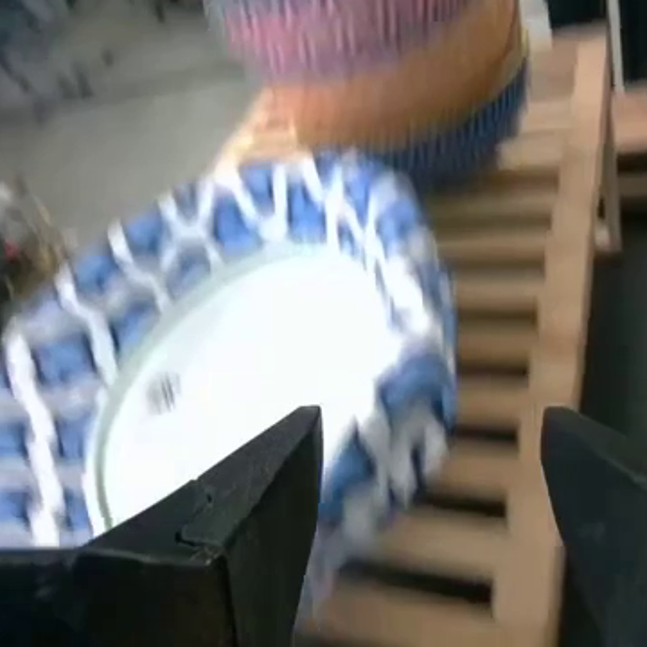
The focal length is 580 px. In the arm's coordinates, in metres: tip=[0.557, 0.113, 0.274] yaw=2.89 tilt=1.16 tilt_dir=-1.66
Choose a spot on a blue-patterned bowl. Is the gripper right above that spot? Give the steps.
Blue-patterned bowl: at (137, 378)
Going straight down, the gripper lands at: (527, 600)
Error right in the image ≈ -0.145 m
Error up in the image ≈ 0.099 m
Image right, in the arm's axes = (cos(yaw), sin(yaw)) = (cos(2.89), sin(2.89)) = (-0.969, 0.249)
Image up, in the arm's axes = (-sin(yaw), cos(yaw)) = (-0.249, -0.969)
Move = error right × image right + error up × image up = -0.145 × (-0.969, 0.249) + 0.099 × (-0.249, -0.969) = (0.116, -0.132) m
Target = tip + move = (0.557, 0.113) + (0.116, -0.132) = (0.673, -0.019) m
Length of the move = √(0.116² + (-0.132)²) = 0.176 m
Lined up (within 0.02 m)? 0.176 ≥ 0.02, so no
